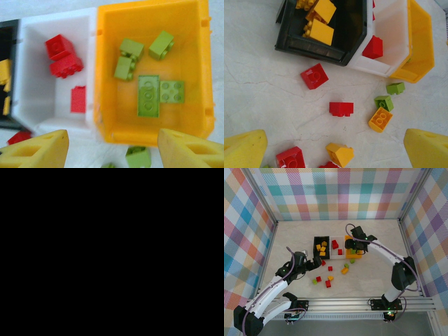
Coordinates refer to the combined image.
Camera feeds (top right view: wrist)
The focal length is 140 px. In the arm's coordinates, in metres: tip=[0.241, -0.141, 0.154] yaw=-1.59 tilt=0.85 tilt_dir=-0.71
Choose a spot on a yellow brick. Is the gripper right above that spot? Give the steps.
Yellow brick: at (340, 154)
Spot straight below the gripper: (280, 120)
Offset right in the picture ≈ 0.086 m
Offset up in the picture ≈ -0.054 m
Picture right, in the arm's axes = (cos(yaw), sin(yaw)) = (cos(-1.59), sin(-1.59)) = (-0.019, -1.000)
Picture up, in the arm's axes = (-sin(yaw), cos(yaw)) = (1.000, -0.019)
Move = offset right × picture right + offset up × picture up = 0.086 × (-0.019, -1.000) + (-0.054) × (1.000, -0.019) = (-0.056, -0.085) m
Goal = tip + move = (0.241, -0.141) + (-0.056, -0.085) = (0.185, -0.226) m
Distance to move = √((-0.056)² + (-0.085)²) = 0.102 m
Lined up (within 0.02 m)? 0.102 ≥ 0.02, so no
